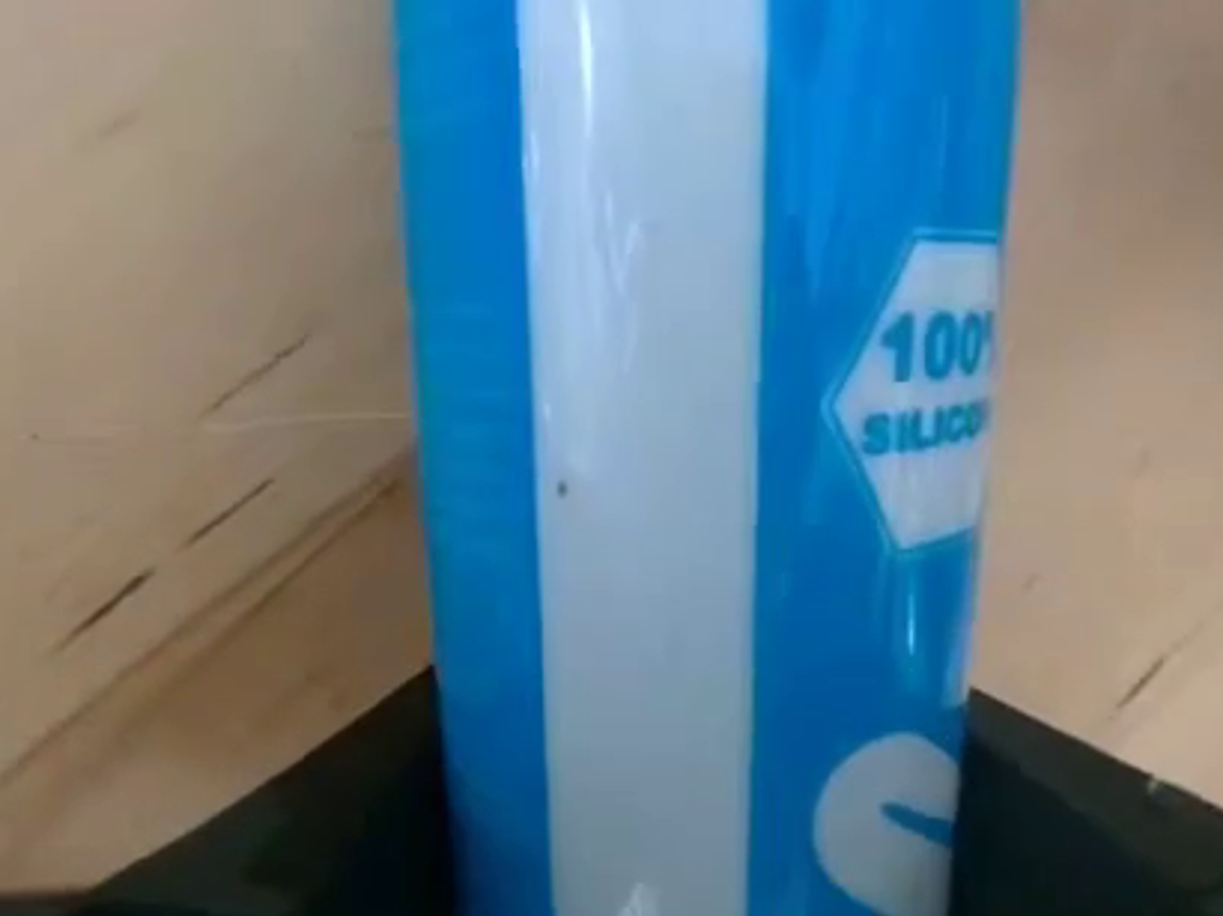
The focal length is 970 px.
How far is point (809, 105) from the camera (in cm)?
6.1
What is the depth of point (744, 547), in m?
0.07
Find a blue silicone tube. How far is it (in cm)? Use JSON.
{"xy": [711, 508], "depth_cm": 6.8}
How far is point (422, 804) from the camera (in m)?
0.08
